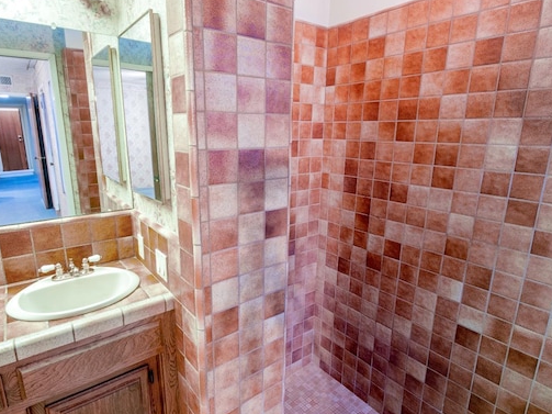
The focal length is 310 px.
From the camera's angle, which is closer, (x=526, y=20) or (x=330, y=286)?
(x=526, y=20)

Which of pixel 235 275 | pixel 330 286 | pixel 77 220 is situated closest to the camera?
pixel 235 275

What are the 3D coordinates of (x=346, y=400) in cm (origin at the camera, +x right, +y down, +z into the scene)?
(45, 124, 201)

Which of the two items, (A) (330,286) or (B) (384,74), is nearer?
(B) (384,74)

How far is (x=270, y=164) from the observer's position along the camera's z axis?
1073 millimetres

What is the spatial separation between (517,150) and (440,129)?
1.05 feet

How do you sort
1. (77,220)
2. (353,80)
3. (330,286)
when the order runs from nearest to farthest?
(77,220), (353,80), (330,286)

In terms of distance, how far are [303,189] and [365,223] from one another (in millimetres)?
444

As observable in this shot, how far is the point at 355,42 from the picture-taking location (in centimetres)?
175

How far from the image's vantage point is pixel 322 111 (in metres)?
1.97

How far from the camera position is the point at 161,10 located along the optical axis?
102cm

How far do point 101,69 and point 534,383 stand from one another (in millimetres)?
2334

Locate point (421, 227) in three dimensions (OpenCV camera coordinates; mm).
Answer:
(732, 104, 1575)

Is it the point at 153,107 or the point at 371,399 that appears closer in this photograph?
the point at 153,107

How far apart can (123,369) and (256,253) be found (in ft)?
2.35

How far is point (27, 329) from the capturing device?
1010 mm

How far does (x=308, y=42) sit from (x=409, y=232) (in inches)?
48.7

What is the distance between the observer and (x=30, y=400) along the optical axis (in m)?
1.01

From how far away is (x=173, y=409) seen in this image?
4.34 ft

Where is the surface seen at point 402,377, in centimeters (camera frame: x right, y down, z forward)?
(70, 95, 176)

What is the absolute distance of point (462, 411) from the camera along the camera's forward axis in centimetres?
151

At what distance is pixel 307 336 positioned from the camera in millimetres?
2303

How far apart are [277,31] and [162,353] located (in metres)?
1.30
